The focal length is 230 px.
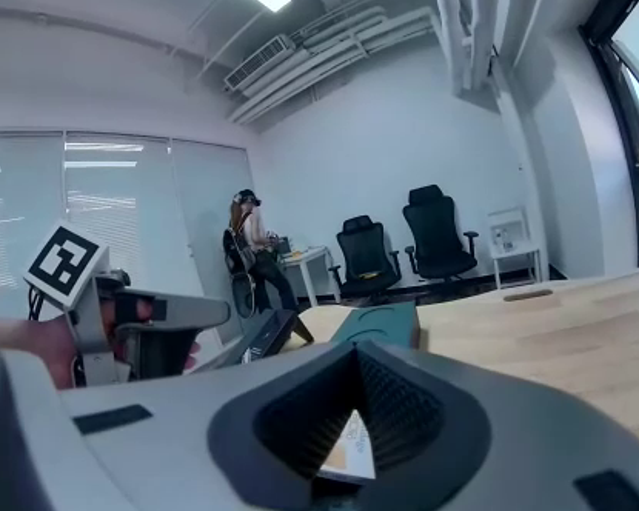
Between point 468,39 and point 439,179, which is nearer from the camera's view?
point 468,39

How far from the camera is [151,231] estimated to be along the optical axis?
7.059 ft

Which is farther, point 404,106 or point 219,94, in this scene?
point 219,94

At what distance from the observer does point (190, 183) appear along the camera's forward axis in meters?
2.506

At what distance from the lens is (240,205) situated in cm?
229.7

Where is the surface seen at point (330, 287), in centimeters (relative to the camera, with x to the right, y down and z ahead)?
(13.8, 42.0, 309.0)

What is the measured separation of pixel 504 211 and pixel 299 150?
8.251 ft

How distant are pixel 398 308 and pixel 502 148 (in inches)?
89.01

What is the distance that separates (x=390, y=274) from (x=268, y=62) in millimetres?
2559

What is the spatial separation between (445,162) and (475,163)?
0.970 feet

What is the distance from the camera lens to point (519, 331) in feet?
1.066

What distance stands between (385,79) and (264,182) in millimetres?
2132

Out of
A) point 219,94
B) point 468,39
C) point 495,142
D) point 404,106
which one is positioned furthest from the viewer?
point 219,94

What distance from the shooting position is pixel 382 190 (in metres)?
2.398

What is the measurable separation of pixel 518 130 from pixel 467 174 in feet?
2.295

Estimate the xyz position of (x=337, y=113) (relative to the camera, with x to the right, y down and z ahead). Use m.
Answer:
(0.181, -1.715, 2.490)

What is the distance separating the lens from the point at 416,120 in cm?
203.4

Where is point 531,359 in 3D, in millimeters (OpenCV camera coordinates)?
(312, 171, 254)

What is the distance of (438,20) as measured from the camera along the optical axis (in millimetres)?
1269

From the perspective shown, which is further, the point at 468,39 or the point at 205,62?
the point at 205,62

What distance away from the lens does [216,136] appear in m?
2.788

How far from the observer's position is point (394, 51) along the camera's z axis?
1.947 m

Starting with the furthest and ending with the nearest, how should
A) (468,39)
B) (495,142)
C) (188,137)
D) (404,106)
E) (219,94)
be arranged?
(219,94) → (188,137) → (404,106) → (495,142) → (468,39)
